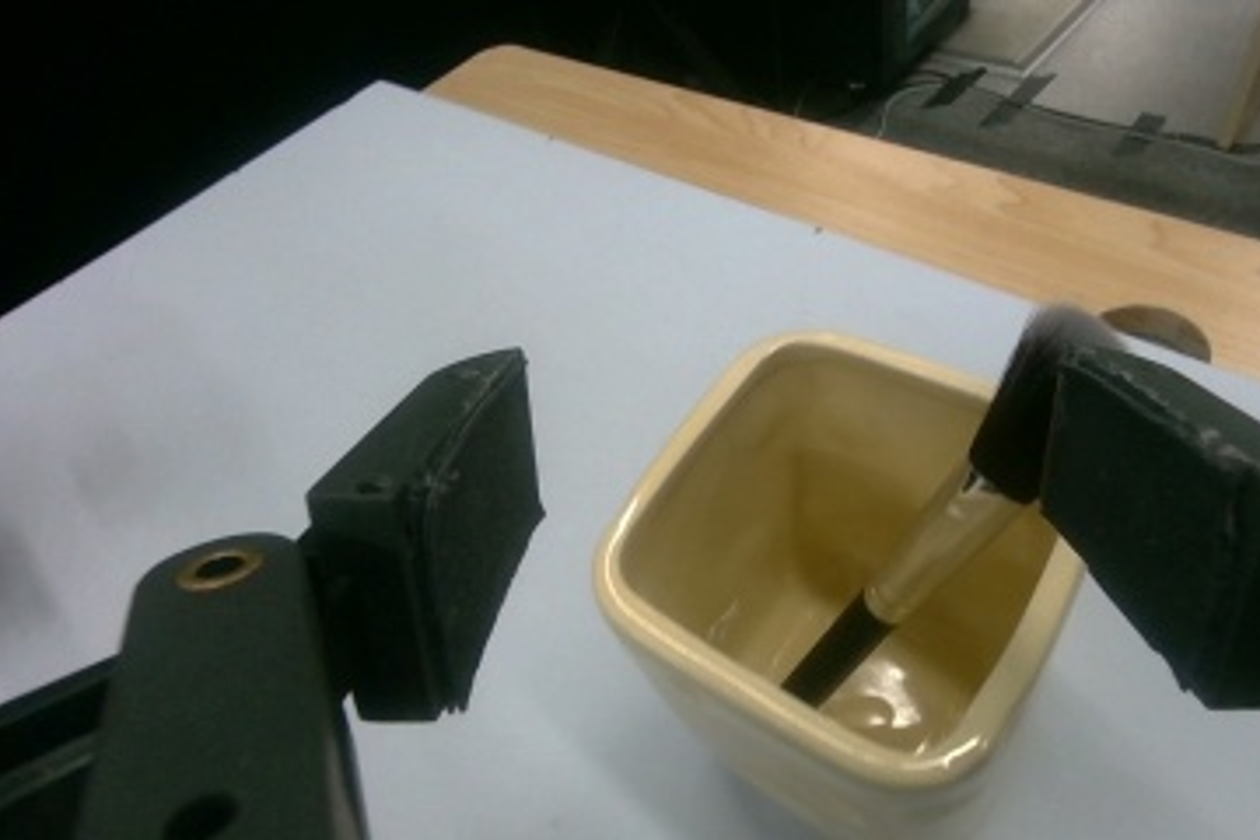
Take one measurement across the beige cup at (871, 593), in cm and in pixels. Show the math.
Physical size: about 8.1 cm
Endpoints: (637, 491), (1038, 666)
Apparent size = sqrt((1038 - 637)^2 + (666 - 491)^2) = 438 px
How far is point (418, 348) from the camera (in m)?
0.373
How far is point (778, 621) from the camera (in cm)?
24.5
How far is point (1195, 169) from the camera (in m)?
1.335
